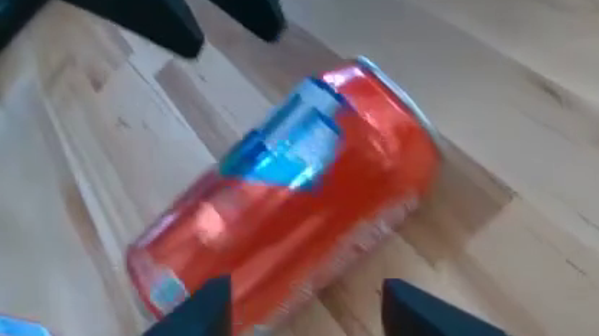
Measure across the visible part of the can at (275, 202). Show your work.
Physical size ≈ 5.7 cm
Edge pixels: (228, 152), (337, 267)
Apparent size = √((337 - 228)² + (267 - 152)²) = 158 px
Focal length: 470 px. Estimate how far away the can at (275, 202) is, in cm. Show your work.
Distance from the camera = focal length · physical size / apparent size = 470 · 5.7 / 158 = 17.0 cm
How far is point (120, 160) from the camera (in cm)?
30.7
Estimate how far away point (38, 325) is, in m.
0.267
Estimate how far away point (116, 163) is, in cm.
30.9
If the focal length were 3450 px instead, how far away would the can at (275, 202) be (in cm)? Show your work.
Distance from the camera = focal length · physical size / apparent size = 3450 · 5.7 / 158 = 124.5 cm
